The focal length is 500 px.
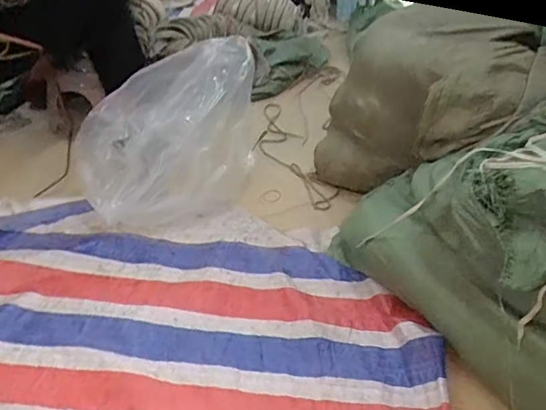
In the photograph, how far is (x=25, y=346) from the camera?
35.39 inches

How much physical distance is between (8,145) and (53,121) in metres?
0.16

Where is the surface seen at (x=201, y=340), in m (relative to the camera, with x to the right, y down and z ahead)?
(-0.136, 0.256, 0.944)

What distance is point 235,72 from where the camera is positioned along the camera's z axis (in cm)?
110.6

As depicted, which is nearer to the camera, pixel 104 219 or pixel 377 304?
pixel 377 304

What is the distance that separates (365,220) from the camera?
3.437 feet

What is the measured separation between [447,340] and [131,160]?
2.406 ft

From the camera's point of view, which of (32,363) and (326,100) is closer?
(32,363)

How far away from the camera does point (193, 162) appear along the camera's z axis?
1139 millimetres

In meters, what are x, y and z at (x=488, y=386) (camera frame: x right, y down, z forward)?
(0.362, 0.305, 0.840)

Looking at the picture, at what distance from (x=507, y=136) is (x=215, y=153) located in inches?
24.42

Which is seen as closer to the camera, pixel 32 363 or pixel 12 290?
pixel 32 363

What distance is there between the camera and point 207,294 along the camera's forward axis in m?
1.01

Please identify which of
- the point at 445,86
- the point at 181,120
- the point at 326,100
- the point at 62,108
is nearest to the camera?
the point at 445,86

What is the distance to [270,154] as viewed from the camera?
137.5cm

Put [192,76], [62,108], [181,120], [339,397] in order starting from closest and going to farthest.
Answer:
[339,397] < [181,120] < [192,76] < [62,108]

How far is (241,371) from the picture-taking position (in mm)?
875

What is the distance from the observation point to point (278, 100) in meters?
1.56

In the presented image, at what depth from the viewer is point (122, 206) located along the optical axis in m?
1.11

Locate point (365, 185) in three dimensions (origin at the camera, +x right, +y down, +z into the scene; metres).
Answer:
(0.237, -0.049, 1.280)

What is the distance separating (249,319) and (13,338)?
43.2 cm

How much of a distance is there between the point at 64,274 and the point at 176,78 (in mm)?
512

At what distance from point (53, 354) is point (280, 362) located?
0.40m
